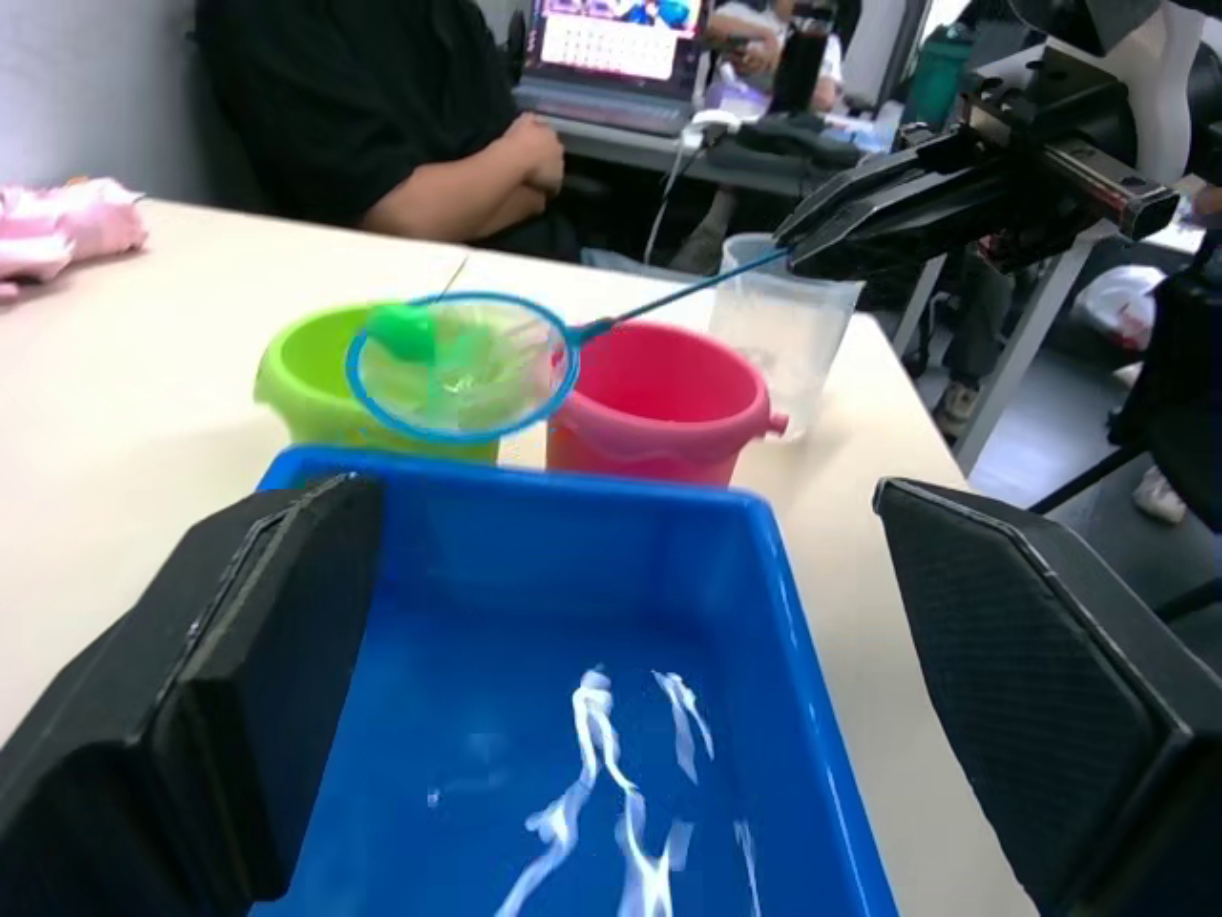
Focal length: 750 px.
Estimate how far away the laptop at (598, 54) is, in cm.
110.3
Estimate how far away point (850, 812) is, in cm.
18.9
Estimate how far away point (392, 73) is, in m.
0.876
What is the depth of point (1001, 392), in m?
1.056
